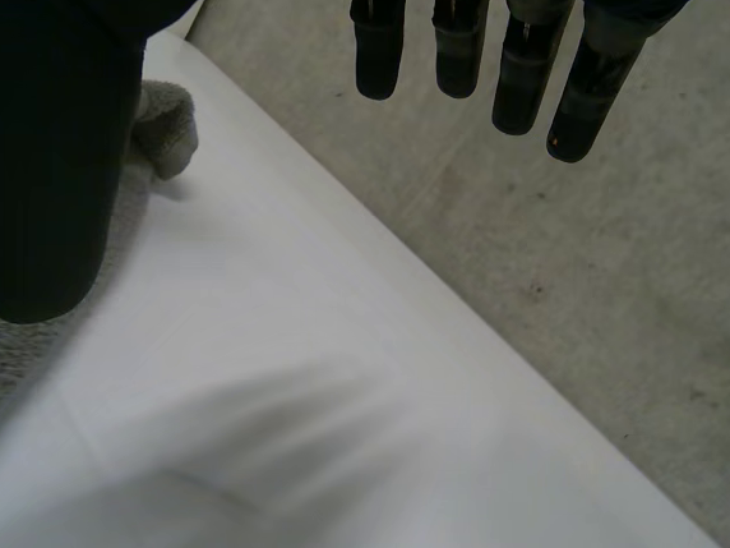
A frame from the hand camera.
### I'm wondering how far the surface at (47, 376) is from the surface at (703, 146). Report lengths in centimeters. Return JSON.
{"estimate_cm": 63.3}

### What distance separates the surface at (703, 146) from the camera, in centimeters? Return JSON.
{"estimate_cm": 54.7}

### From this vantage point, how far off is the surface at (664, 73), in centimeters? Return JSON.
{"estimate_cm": 56.4}

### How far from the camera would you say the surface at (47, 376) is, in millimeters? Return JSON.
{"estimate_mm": 203}

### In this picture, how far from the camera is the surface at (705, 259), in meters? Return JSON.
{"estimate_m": 0.547}

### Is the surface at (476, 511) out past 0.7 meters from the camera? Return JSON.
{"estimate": false}

